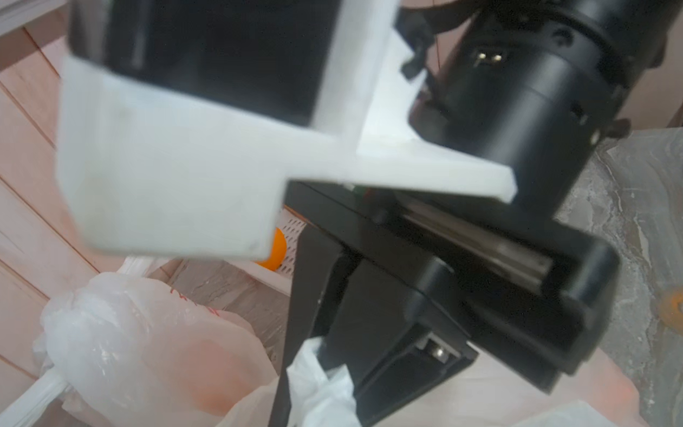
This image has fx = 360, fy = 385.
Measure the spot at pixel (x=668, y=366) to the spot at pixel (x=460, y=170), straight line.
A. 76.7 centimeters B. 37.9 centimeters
B.
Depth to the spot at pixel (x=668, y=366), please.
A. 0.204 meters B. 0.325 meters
B.
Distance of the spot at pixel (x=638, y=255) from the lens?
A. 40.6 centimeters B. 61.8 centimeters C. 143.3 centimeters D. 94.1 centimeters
A.
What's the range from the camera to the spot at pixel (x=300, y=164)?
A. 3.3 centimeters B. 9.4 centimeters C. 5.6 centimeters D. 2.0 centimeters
C.
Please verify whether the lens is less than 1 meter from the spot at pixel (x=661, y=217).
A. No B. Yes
B.
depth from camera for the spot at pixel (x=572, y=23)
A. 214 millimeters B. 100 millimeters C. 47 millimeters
B.
